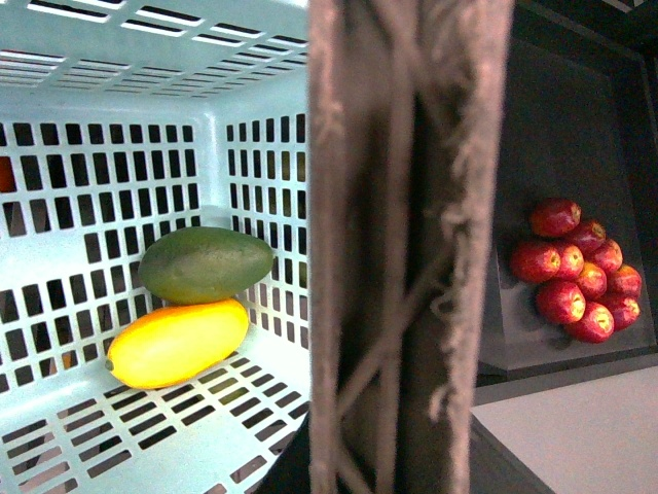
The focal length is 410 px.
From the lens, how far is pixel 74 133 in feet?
0.88

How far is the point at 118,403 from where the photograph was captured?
0.29 metres

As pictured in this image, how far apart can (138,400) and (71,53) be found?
0.22 metres

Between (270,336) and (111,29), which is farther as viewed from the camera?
(270,336)

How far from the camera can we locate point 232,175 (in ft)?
1.06

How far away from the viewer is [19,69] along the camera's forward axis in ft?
0.62

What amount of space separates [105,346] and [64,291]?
4.9 centimetres

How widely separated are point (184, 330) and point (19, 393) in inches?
4.35

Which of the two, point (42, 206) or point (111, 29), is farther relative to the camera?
point (42, 206)

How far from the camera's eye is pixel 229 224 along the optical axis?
338 millimetres

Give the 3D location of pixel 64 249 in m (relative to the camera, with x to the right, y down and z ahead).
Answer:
(-0.177, -0.002, 0.272)

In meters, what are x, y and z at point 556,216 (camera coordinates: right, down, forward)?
(0.369, -0.058, 0.660)

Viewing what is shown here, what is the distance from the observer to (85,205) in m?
0.28

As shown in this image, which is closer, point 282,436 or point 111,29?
point 111,29

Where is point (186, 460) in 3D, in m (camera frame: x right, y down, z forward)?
(-0.082, 0.120, 0.235)

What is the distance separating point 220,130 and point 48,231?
0.456ft

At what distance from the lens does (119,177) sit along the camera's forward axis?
289mm

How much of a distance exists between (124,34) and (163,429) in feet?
0.74

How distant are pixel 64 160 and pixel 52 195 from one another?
2.4cm

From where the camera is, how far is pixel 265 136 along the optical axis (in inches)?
11.32

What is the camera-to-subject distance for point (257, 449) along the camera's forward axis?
243 millimetres
